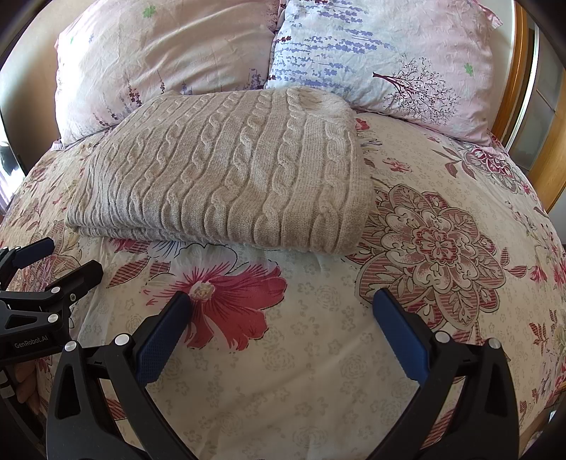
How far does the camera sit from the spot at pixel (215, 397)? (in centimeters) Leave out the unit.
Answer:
7.2
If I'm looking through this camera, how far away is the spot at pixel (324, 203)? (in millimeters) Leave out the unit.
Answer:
96
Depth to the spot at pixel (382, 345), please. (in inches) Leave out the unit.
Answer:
3.4
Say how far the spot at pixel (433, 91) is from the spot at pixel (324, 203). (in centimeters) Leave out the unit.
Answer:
28.6
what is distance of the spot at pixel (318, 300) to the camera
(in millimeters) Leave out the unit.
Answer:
105
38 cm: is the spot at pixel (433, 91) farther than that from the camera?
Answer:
Nope.
